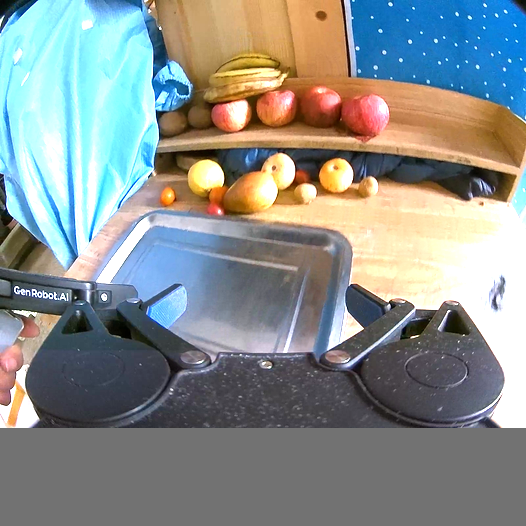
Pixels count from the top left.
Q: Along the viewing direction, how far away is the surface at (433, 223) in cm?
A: About 26.2 cm
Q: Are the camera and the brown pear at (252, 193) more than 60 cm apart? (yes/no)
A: No
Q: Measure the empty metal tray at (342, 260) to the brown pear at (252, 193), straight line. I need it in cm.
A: About 13.6 cm
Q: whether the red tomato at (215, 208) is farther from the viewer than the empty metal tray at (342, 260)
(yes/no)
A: Yes
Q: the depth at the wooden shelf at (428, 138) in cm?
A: About 28.9 cm
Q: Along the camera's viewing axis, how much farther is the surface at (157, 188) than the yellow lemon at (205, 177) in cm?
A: About 8.4 cm
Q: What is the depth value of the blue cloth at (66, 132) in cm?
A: About 27.4 cm
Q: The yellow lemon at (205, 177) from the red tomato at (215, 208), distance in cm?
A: About 5.6 cm
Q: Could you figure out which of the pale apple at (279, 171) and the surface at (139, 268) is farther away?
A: The pale apple at (279, 171)
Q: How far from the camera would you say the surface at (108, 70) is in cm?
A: About 30.7 cm
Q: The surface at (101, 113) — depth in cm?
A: About 32.9 cm
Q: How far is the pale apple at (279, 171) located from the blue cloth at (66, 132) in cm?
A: About 35.1 cm
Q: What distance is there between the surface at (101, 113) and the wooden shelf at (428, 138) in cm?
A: About 53.8 cm
